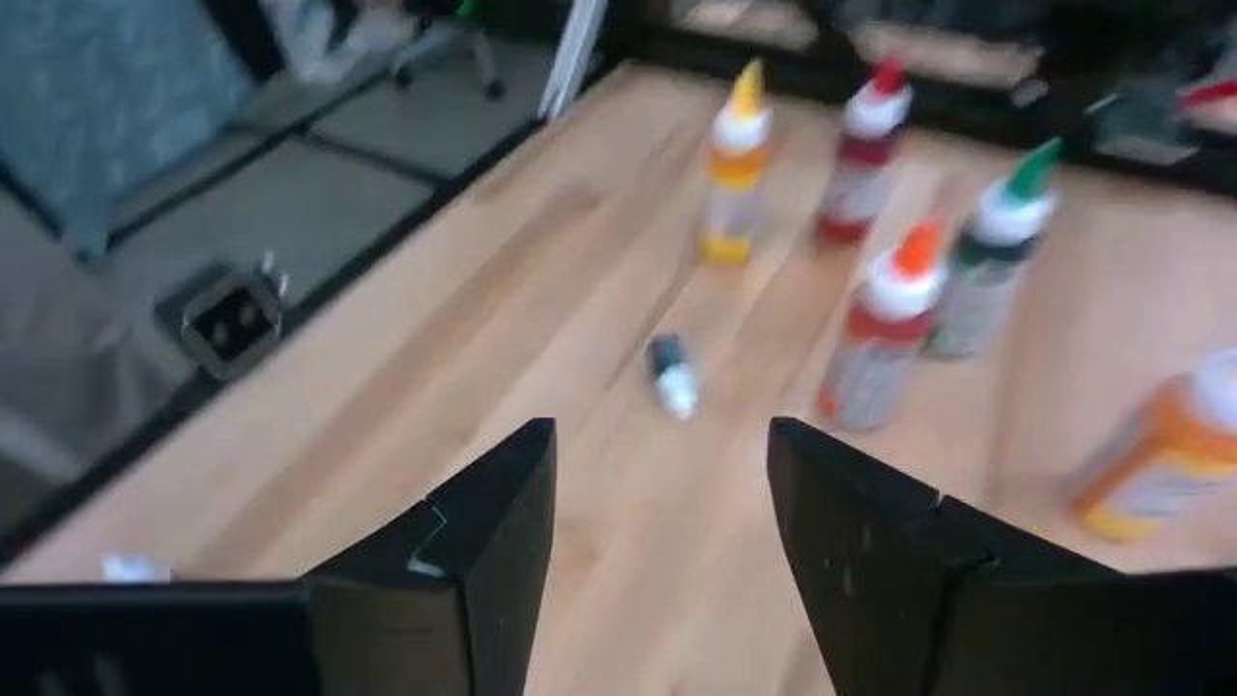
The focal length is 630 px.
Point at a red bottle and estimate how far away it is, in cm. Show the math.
Position in the image: (874, 116)
Opposite edges: (843, 241), (889, 58)
Apparent span = √((889 - 843)² + (241 - 58)²) = 189 px
Actual span ≈ 11.1 cm
Distance = focal length · actual span / apparent span = 630 · 11.1 / 189 = 37.0 cm
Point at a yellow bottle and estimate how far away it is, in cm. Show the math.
Position in the image: (741, 124)
Opposite edges: (731, 261), (745, 70)
Apparent span = √((745 - 731)² + (261 - 70)²) = 192 px
Actual span ≈ 11.3 cm
Distance = focal length · actual span / apparent span = 630 · 11.3 / 192 = 37.1 cm
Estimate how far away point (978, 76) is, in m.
0.52
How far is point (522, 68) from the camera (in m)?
2.46
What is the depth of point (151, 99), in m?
1.94
